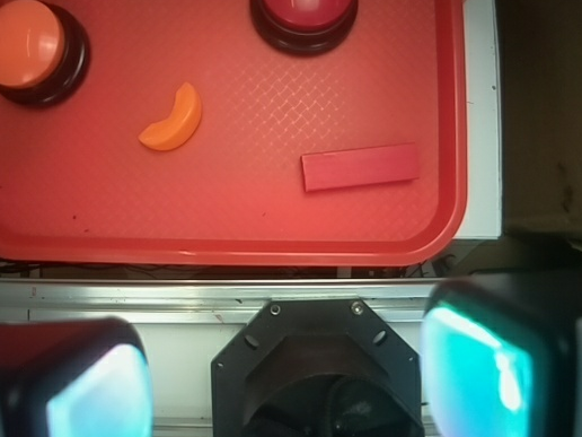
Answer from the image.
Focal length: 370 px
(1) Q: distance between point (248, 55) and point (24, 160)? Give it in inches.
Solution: 7.9 in
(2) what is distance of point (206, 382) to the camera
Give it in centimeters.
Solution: 28.6 cm
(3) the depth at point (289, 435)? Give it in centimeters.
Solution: 19.4 cm
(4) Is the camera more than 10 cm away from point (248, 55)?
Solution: yes
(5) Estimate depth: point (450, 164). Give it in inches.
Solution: 11.5 in
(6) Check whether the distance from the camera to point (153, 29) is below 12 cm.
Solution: no
